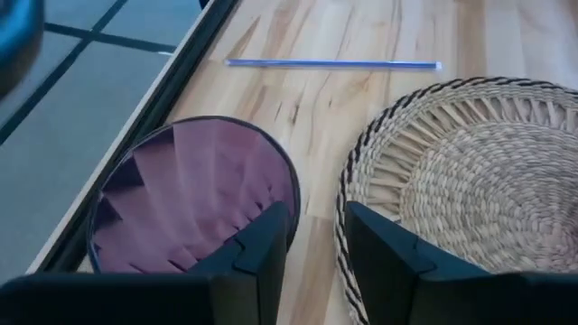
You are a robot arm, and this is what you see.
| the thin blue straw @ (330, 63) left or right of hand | Right |
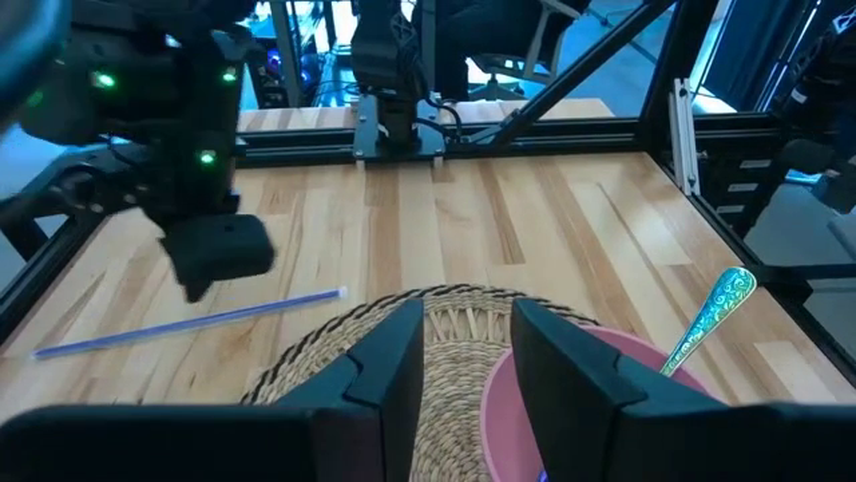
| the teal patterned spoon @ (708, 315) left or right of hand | Right |
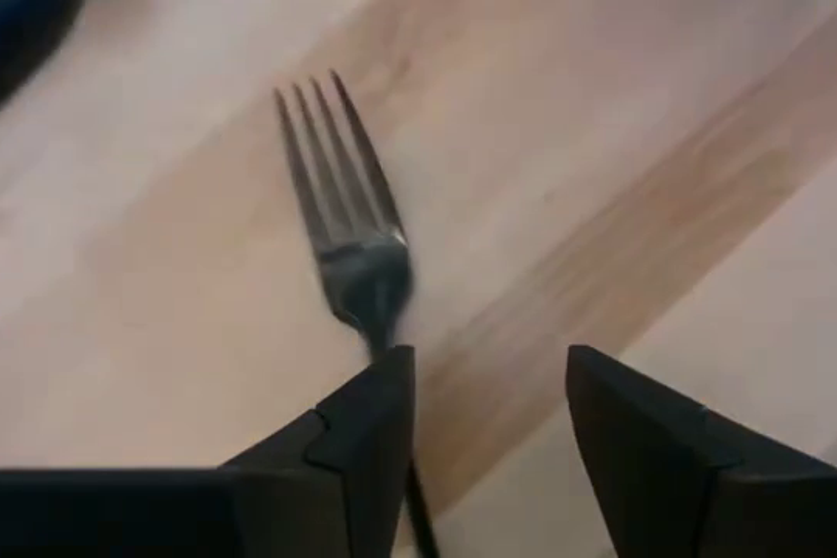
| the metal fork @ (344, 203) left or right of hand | Left |
